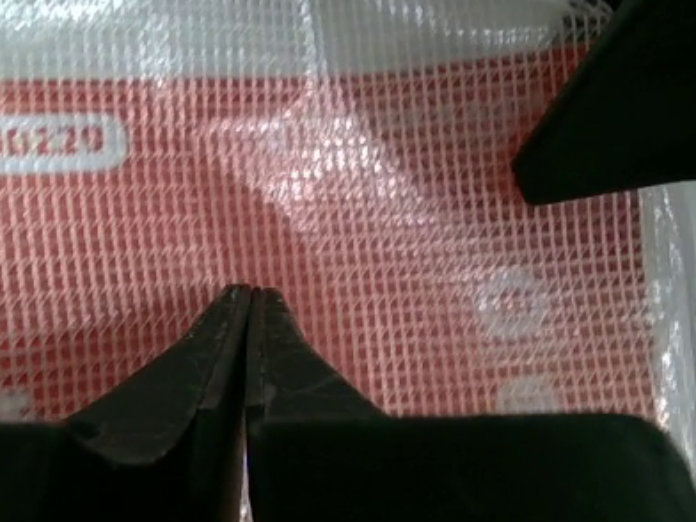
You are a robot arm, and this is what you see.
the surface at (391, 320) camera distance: 16.2 cm
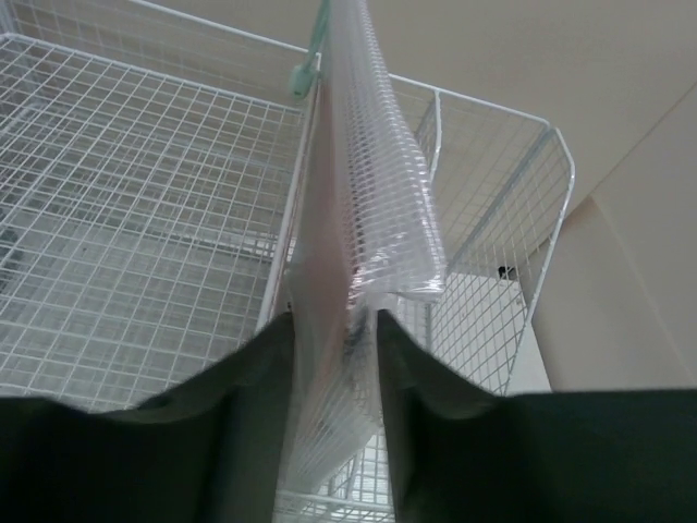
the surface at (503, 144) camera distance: 37.0 cm
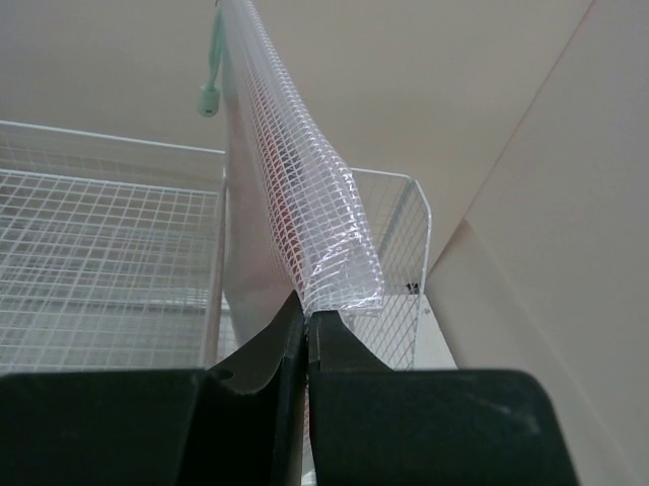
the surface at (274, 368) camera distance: 7.7 cm
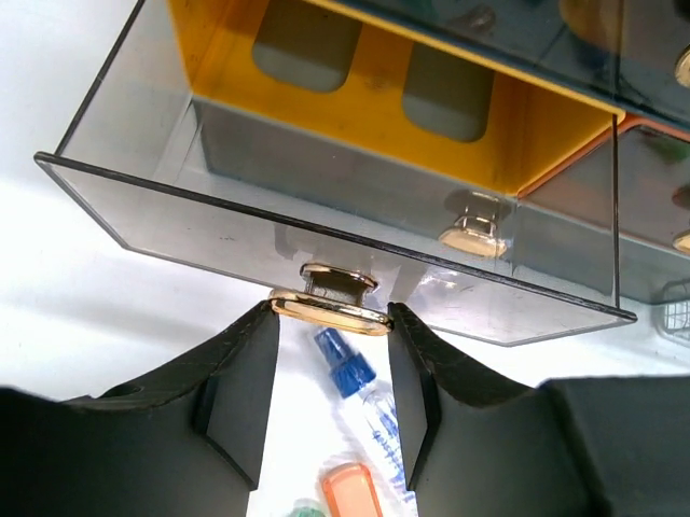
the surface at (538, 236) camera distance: 23.4 cm
